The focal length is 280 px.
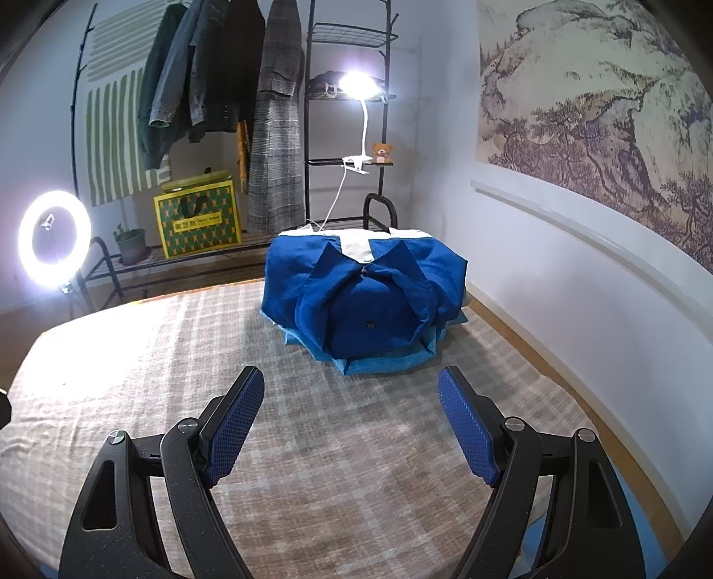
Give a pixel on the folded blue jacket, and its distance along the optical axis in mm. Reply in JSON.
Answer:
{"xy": [366, 294], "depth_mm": 392}

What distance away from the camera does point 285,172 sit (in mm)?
860

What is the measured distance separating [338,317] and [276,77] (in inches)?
29.56

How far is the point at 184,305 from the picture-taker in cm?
52.1

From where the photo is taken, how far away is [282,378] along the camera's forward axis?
1.237ft

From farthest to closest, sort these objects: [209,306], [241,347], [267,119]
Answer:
[267,119]
[209,306]
[241,347]

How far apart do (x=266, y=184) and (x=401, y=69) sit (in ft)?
3.755

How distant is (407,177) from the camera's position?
1560 mm

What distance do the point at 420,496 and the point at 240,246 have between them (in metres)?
1.049

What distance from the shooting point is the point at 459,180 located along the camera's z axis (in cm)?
114.5

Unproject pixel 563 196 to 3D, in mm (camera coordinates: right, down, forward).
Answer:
(681, -322, 649)

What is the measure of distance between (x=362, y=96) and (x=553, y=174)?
68.3cm

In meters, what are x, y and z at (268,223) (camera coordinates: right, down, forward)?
(-0.284, -0.246, 0.875)

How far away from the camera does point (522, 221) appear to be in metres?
0.862

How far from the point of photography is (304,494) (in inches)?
9.18

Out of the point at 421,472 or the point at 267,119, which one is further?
the point at 267,119

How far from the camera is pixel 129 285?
3.677 ft

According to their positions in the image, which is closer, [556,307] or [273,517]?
[273,517]
